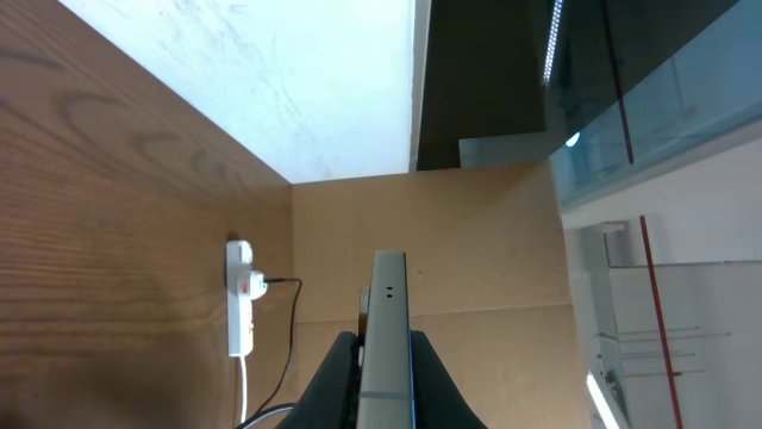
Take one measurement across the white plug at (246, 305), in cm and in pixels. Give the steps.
Real size ~ 20.8 cm
Opposite edges: (246, 241), (246, 355)
Size in the image = 355 - 241 = 114 px
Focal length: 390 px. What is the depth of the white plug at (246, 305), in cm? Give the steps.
Distance from the camera = focal length * real size / size in the image = 390 * 20.8 / 114 = 71.2 cm
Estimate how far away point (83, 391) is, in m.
0.375
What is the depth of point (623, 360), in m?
2.771
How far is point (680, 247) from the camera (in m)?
2.667
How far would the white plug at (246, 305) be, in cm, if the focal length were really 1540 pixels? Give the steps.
Distance from the camera = focal length * real size / size in the image = 1540 * 20.8 / 114 = 281.0 cm
